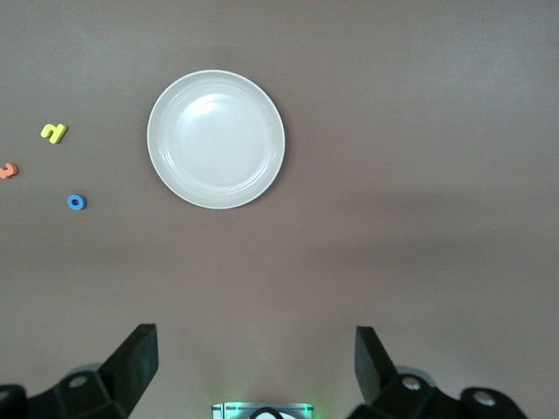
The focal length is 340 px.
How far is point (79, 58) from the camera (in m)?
0.480
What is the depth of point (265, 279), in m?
0.577
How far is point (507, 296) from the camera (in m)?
0.590
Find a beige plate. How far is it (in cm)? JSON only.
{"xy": [216, 140], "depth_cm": 50.8}
